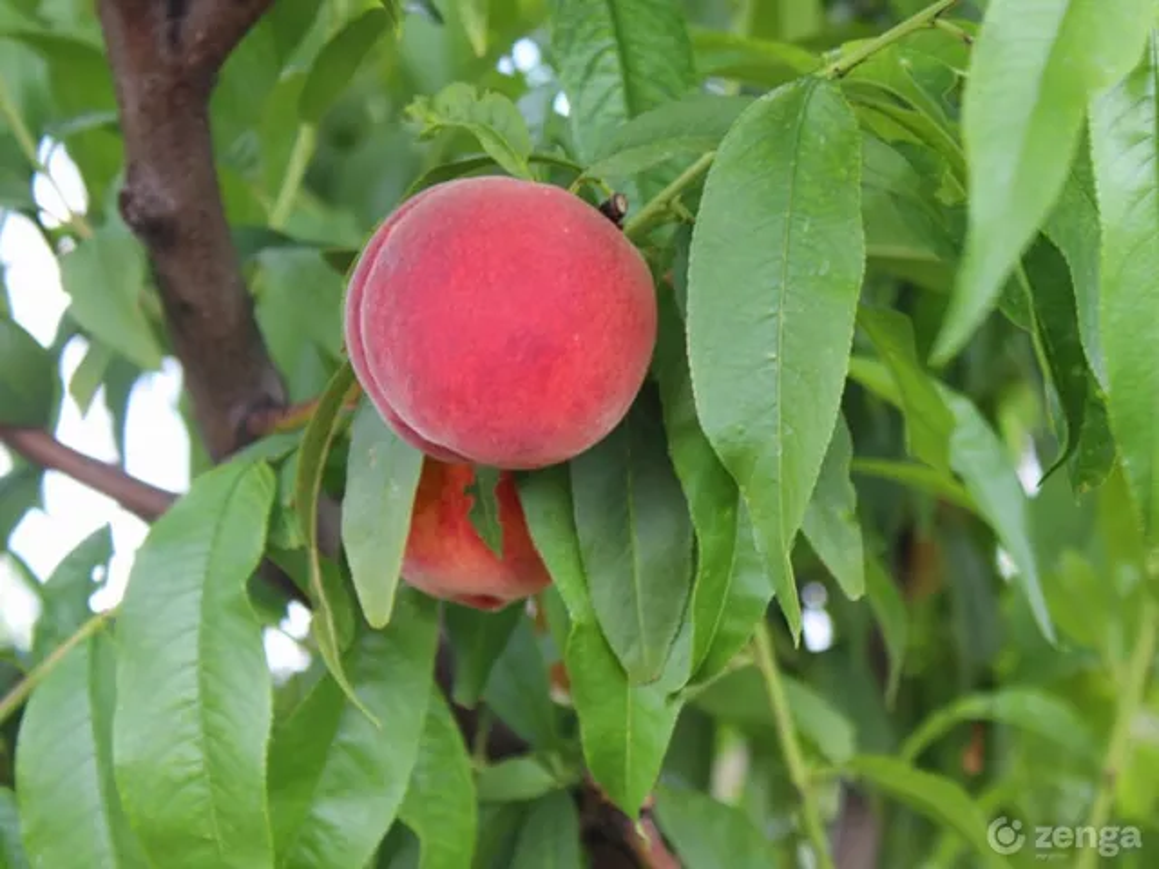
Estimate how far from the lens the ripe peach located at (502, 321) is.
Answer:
roughly 19.7 inches
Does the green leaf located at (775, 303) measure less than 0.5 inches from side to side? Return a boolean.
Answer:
false
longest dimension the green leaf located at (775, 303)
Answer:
roughly 4.5 inches
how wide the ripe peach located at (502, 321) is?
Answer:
roughly 2.6 inches
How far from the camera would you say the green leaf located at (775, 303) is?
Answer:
roughly 17.9 inches
